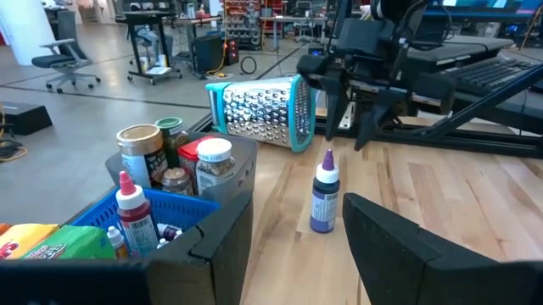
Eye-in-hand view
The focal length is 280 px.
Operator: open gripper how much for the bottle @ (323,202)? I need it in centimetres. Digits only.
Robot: 3.2
